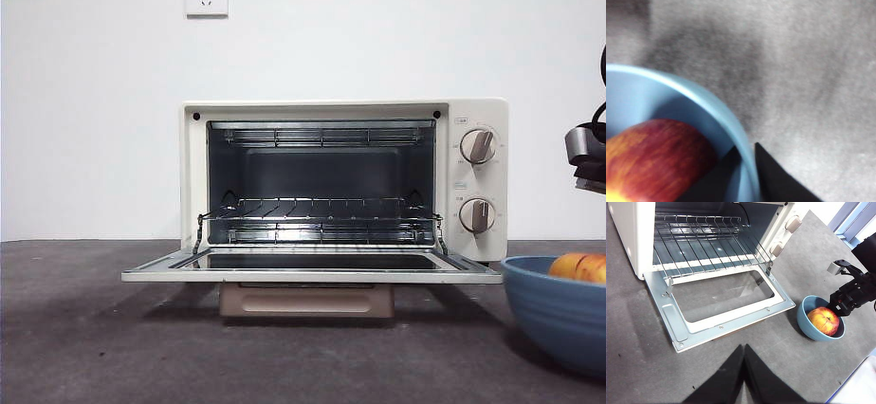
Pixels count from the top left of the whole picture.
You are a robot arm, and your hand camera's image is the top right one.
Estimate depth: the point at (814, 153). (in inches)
5.1
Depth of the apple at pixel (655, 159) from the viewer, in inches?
3.5
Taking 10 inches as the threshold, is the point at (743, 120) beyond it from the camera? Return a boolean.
False
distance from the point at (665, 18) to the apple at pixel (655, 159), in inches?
3.5
